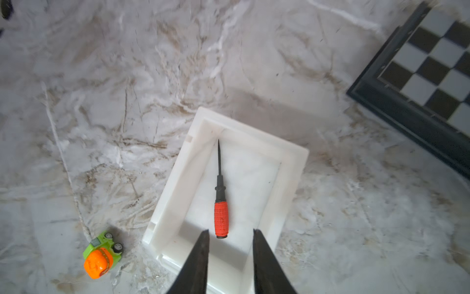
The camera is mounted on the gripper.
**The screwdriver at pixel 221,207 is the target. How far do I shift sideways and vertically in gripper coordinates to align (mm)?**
Move the gripper 16 mm left and 77 mm down.

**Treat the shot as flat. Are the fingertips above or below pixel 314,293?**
The fingertips appear above pixel 314,293 in the shot.

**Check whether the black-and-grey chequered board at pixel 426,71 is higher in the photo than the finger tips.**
Yes.

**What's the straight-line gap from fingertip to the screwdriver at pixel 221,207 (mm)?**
Roughly 126 mm.

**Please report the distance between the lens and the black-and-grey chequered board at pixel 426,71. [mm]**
Somewhere near 195 mm.

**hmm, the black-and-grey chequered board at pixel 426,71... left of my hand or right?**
Right, judging by the image.

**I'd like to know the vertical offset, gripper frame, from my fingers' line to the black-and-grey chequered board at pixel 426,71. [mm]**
Should be 75 mm up.

